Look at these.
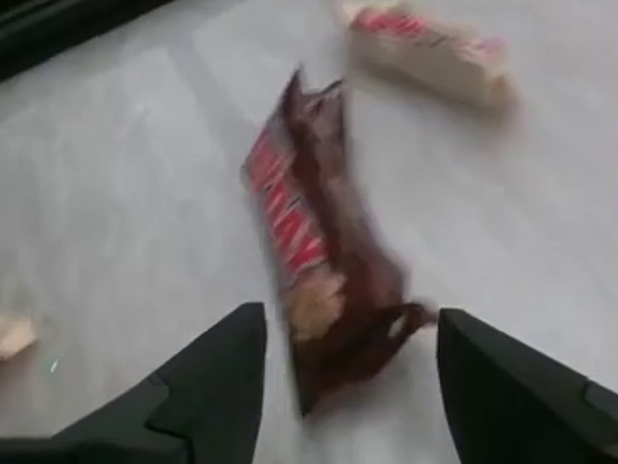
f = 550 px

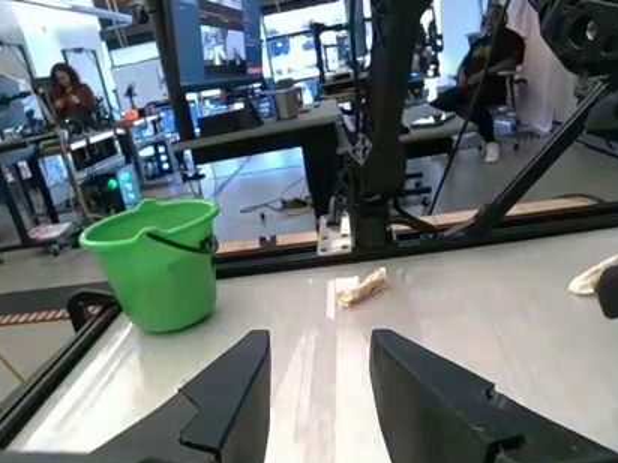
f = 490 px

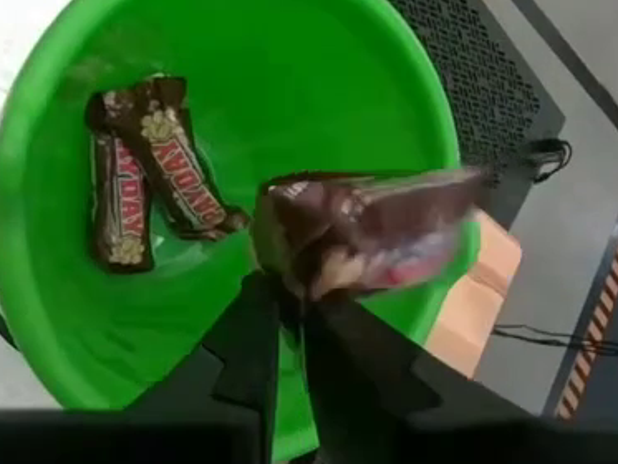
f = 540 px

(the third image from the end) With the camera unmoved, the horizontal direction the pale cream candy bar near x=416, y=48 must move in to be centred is left.
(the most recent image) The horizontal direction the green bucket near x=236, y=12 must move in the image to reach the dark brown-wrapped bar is right.
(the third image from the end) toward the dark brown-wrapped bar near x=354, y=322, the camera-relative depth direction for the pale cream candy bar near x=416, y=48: closer
